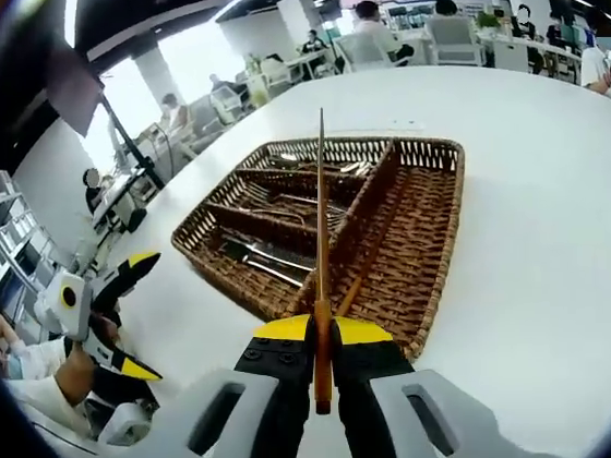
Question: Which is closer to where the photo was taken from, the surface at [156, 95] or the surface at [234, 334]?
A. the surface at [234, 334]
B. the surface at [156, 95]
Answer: A

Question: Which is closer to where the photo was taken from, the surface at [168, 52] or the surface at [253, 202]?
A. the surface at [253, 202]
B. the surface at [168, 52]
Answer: A

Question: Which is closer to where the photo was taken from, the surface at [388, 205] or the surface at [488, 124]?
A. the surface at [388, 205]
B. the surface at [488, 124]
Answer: A

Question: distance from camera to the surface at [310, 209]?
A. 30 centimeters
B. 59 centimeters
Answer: A

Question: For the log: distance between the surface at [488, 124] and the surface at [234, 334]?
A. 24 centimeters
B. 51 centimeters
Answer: B

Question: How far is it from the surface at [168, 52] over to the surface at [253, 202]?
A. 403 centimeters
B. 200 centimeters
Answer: A

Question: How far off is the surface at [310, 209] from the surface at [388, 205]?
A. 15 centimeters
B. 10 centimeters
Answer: B

